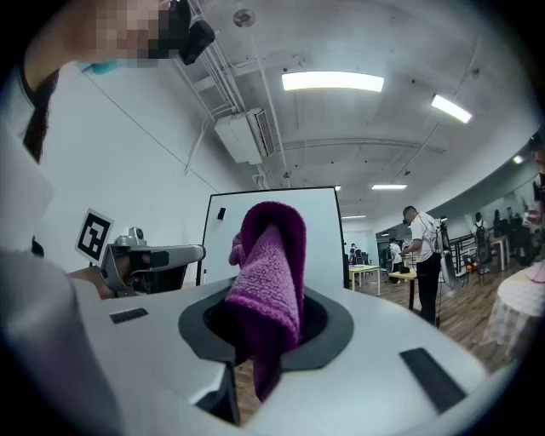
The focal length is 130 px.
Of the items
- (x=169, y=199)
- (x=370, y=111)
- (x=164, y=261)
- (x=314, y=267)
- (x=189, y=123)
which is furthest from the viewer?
(x=370, y=111)

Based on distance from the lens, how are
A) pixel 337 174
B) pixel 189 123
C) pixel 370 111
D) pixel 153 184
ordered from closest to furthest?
pixel 153 184 < pixel 189 123 < pixel 370 111 < pixel 337 174

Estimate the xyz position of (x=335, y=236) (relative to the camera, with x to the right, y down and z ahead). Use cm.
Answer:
(50.6, 17.5, 91.6)

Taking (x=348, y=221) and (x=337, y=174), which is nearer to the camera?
(x=337, y=174)

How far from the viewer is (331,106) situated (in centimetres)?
170.5

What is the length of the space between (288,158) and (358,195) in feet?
12.500

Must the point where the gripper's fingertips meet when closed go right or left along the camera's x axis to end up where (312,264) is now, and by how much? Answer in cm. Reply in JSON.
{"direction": "right", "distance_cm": 33.3}

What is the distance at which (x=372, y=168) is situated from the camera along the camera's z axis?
10.667ft

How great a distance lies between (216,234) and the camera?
43.35 inches

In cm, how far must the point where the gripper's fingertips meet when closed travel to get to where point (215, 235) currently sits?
110.7

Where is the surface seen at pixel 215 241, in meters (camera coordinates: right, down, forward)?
(-0.480, 0.249, 1.084)

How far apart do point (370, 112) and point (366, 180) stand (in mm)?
2822

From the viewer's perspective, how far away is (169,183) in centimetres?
117.3

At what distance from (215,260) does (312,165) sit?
11.535 ft

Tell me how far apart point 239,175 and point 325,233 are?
244.3 cm

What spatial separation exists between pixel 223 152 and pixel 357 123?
8.707 ft

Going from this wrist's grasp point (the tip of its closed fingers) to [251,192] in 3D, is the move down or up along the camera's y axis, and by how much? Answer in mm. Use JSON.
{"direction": "up", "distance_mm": 243}

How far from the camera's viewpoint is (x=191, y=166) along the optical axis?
4.853ft

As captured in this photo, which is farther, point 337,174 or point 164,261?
point 337,174

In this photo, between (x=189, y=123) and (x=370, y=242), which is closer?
(x=189, y=123)

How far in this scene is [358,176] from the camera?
3764mm

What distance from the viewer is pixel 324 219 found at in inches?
38.31

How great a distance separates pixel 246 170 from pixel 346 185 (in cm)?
361.3

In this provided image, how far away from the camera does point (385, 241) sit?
15.660 ft

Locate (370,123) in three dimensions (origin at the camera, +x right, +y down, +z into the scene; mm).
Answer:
(1982, -1761, 1836)

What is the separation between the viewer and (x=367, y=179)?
3801mm

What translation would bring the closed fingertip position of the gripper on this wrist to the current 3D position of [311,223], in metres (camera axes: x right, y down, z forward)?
(0.340, 0.026, 0.880)
